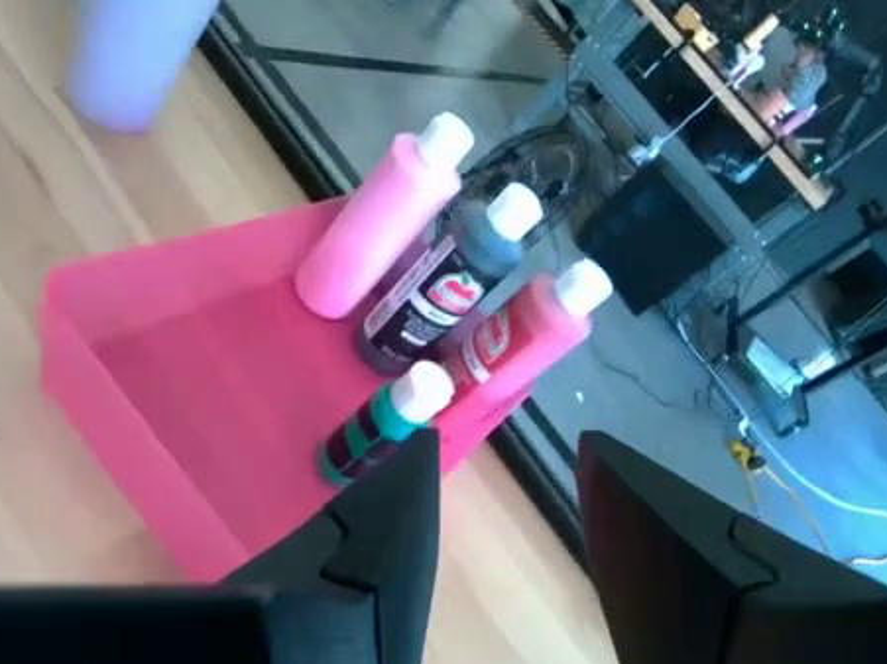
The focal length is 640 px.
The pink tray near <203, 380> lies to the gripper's left.
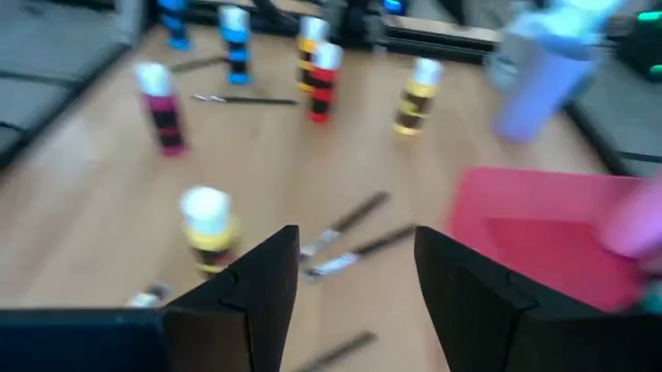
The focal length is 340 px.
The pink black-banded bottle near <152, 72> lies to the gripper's left.
